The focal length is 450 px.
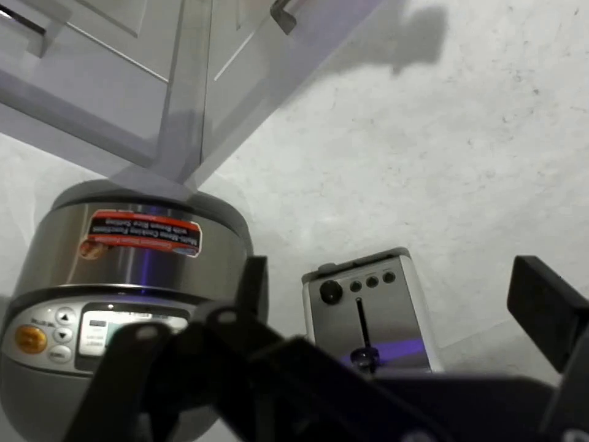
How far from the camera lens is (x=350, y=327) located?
1.797 feet

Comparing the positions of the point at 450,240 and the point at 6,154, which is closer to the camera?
the point at 6,154

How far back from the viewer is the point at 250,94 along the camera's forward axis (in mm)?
528

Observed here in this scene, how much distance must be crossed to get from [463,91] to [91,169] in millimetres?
367

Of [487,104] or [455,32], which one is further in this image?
[487,104]

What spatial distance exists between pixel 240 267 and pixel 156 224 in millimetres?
99

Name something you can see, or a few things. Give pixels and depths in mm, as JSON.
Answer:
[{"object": "toaster", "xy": [331, 319], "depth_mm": 563}, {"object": "press handle", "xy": [365, 357], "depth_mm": 517}]

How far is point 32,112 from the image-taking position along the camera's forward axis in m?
0.456

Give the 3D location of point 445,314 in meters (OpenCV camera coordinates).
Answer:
(0.260, 0.160, 0.771)

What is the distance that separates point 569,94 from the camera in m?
0.428

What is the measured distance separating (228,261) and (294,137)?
138 millimetres

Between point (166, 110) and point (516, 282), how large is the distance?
21.27 inches

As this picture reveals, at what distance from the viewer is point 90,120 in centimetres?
50.3

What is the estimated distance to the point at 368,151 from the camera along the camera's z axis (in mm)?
463

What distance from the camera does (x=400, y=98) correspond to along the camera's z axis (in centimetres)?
41.7

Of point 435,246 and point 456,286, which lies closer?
point 435,246

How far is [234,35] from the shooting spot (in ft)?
2.183

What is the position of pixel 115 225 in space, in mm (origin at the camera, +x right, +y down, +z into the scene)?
(-159, 4, 402)
